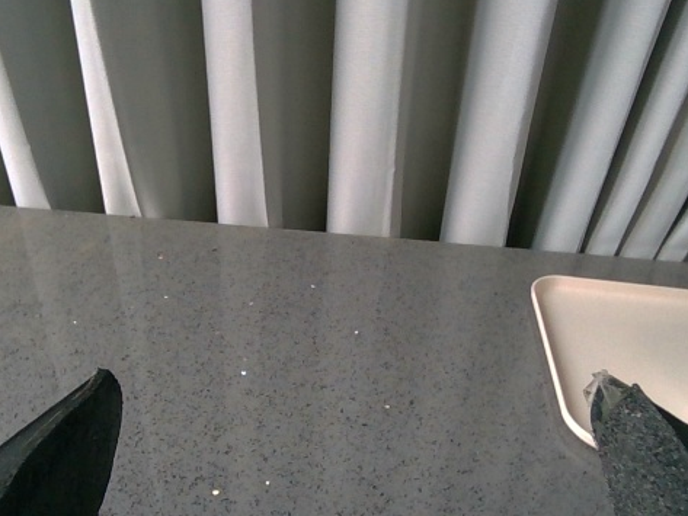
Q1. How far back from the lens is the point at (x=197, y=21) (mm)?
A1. 587

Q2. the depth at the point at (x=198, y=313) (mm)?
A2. 527

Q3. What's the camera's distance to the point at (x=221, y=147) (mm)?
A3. 628

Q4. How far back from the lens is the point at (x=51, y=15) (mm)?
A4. 583

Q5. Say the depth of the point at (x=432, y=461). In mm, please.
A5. 395

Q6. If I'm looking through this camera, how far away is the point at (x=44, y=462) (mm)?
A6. 72

